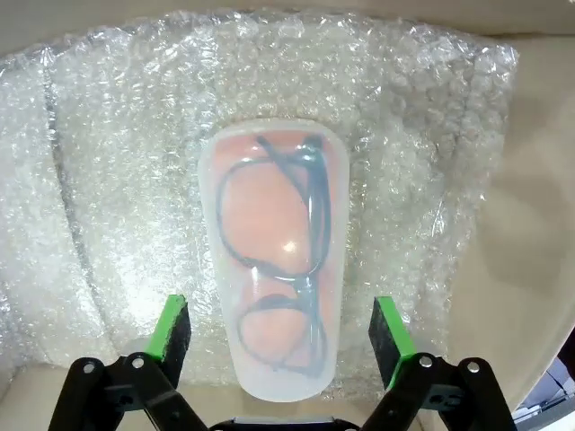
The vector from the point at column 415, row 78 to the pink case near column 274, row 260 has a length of 107 millimetres.
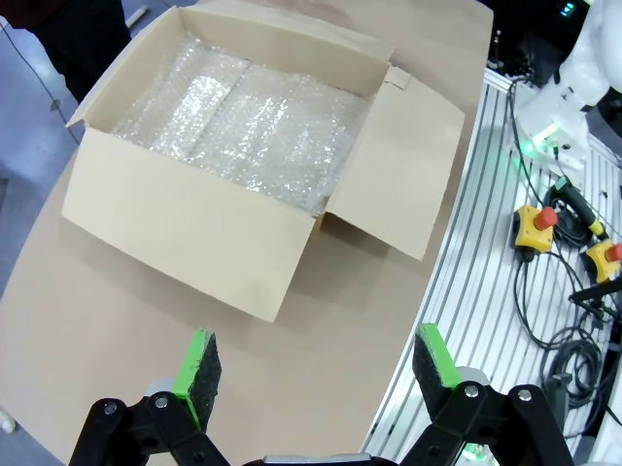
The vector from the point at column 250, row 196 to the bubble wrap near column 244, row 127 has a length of 178 millimetres.
